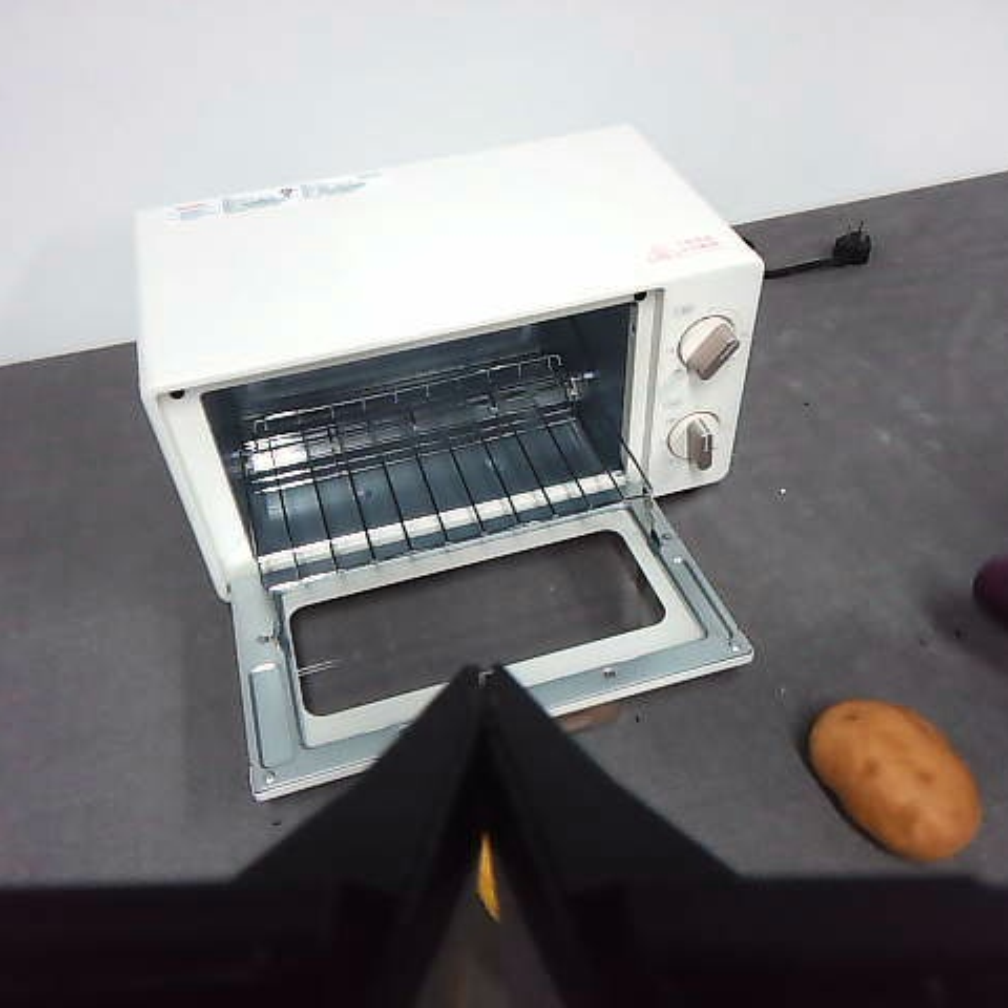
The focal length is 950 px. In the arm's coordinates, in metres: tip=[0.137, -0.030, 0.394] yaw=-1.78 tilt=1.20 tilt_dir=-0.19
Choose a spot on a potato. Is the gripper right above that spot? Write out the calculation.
Potato: pixel (895, 778)
Spot straight below the gripper: below the image
Error right in the image ≈ 0.187 m
Error up in the image ≈ 0.192 m
Image right, in the arm's axes = (cos(yaw), sin(yaw)) = (cos(-1.78), sin(-1.78)) = (-0.208, -0.978)
Image up, in the arm's axes = (-sin(yaw), cos(yaw)) = (0.978, -0.208)
Move = error right × image right + error up × image up = 0.187 × (-0.208, -0.978) + 0.192 × (0.978, -0.208) = (0.149, -0.223) m
Target = tip + move = (0.137, -0.030) + (0.149, -0.223) = (0.286, -0.253) m
Distance to move = √(0.149² + (-0.223)²) = 0.268 m
Lined up (within 0.02 m)? 0.268 ≥ 0.02, so no
